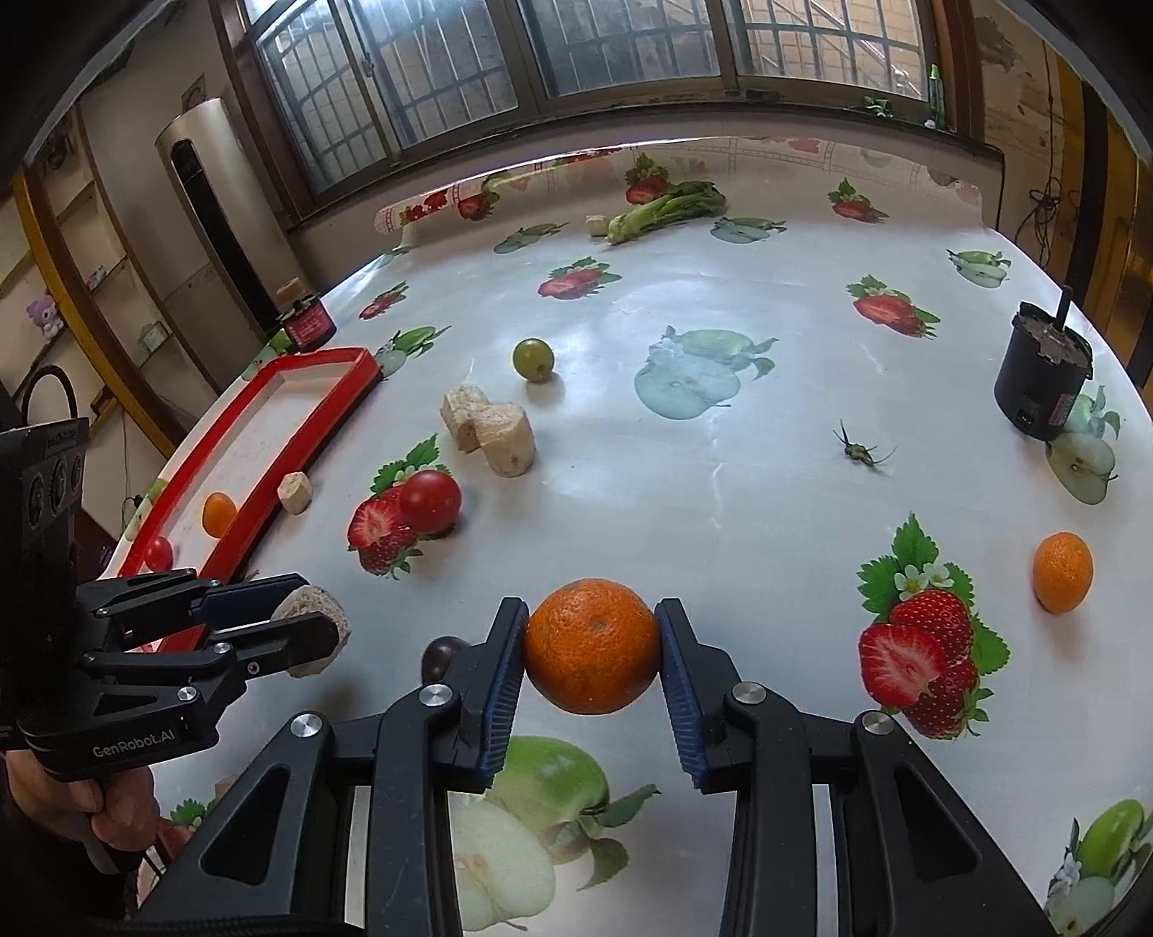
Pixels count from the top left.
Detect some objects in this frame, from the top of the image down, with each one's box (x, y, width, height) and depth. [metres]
- green leafy vegetable: [607, 181, 119, 63], 0.400 m
- small dark glass jar: [277, 278, 60, 74], 0.412 m
- green grape: [512, 338, 43, 45], 0.259 m
- red-rimmed white tray: [117, 348, 264, 304], 0.348 m
- red cherry tomato: [399, 469, 63, 65], 0.201 m
- dark purple grape: [421, 636, 49, 49], 0.150 m

